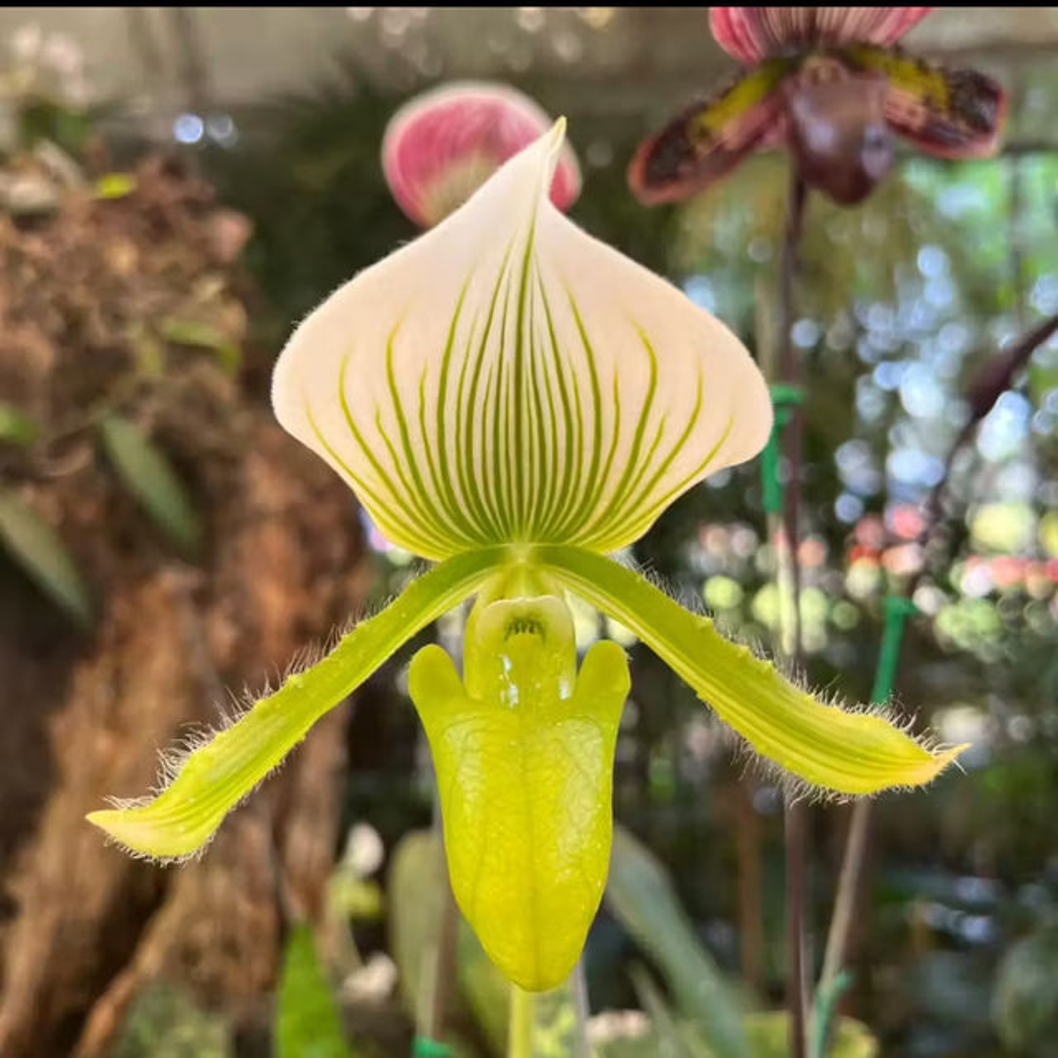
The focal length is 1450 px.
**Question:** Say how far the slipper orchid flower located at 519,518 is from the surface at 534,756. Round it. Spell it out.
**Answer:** three centimetres

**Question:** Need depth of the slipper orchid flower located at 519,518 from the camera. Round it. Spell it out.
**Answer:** nineteen centimetres

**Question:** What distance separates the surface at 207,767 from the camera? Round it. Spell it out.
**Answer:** eighteen centimetres

